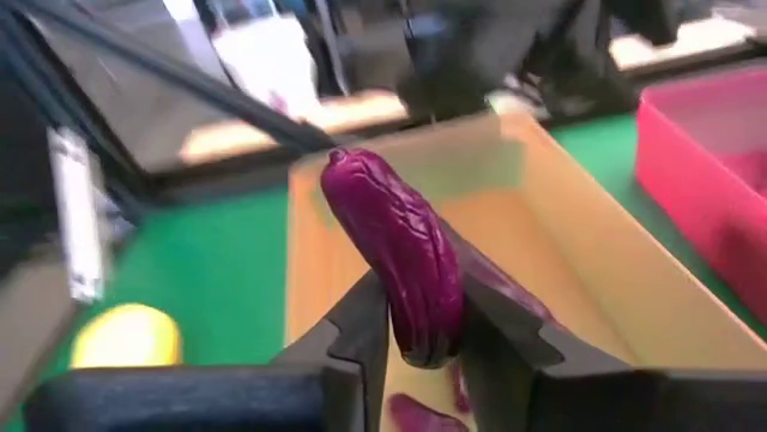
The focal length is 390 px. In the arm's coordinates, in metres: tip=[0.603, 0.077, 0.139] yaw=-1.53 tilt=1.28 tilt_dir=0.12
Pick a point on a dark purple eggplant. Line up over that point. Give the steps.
Dark purple eggplant: pixel (396, 257)
Where the gripper would land: (423, 284)
Gap right in the image: about -0.002 m
Gap up in the image: about -0.012 m, after correcting for the viewing angle (in raw pixels, the point is above the landing spot)
Image right, in the arm's axes = (cos(yaw), sin(yaw)) = (cos(-1.53), sin(-1.53)) = (0.041, -0.999)
Image up, in the arm's axes = (-sin(yaw), cos(yaw)) = (0.999, 0.041)
Move = gap right * image right + gap up * image up = -0.002 * (0.041, -0.999) + (-0.012) * (0.999, 0.041) = (-0.012, 0.002) m
Goal = tip + move = (0.603, 0.077) + (-0.012, 0.002) = (0.591, 0.079) m
Length of the move = sqrt((-0.012)^2 + 0.002^2) = 0.012 m
Lined up before moving (within 0.02 m)? 0.012 < 0.02, so yes
